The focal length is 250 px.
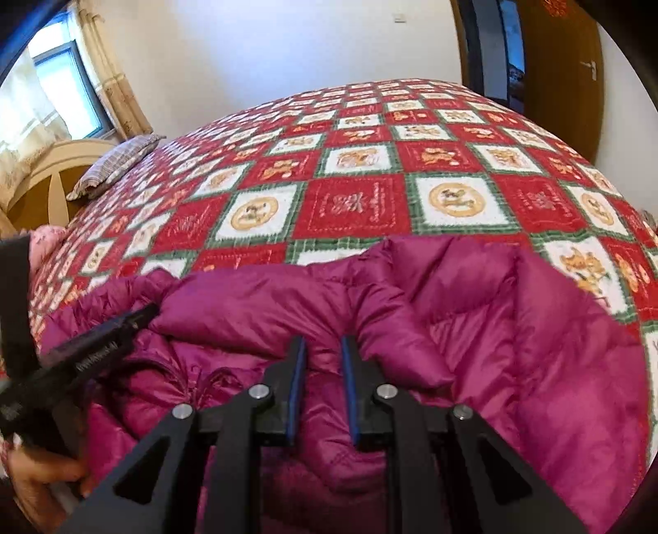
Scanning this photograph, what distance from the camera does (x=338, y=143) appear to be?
31.9 cm

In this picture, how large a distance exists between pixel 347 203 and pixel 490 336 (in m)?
0.161

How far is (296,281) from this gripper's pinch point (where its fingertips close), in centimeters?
3.9

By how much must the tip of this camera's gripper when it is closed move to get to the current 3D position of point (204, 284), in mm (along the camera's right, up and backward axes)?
(-82, 34, -29)

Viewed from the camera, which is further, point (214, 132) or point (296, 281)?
point (214, 132)

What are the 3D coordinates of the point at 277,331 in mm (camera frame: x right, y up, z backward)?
(-23, -26, -125)

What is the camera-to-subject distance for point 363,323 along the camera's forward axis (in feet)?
0.378

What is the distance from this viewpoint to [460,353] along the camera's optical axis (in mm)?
98

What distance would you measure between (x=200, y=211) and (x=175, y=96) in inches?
81.94

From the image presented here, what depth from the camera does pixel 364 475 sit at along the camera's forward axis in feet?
0.238

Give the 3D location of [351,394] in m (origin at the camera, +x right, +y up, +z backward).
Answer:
(0.009, -0.038, -0.077)

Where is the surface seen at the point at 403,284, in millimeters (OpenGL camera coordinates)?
(42, -2, -126)

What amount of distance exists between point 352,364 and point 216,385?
7.6 cm

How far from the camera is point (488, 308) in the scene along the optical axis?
4.11 inches

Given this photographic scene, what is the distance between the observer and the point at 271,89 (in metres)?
1.461

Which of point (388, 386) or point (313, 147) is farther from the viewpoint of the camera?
point (313, 147)

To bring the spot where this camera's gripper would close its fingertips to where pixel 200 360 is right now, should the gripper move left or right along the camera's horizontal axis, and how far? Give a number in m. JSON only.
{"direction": "left", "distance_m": 0.073}

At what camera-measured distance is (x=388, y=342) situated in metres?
0.100

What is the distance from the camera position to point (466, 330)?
0.103 meters

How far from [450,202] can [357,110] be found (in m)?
0.395

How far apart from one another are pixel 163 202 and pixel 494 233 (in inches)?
18.36

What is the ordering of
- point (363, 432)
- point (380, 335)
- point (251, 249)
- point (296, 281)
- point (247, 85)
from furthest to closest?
point (247, 85), point (251, 249), point (296, 281), point (380, 335), point (363, 432)

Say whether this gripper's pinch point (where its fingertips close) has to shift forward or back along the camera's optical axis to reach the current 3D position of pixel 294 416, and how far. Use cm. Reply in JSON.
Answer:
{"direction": "back", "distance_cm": 5.9}

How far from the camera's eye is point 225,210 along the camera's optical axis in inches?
10.18

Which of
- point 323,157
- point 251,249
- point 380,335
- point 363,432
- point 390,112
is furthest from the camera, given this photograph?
point 390,112

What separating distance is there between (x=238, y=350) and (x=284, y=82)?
199.1 centimetres

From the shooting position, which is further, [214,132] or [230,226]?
[214,132]
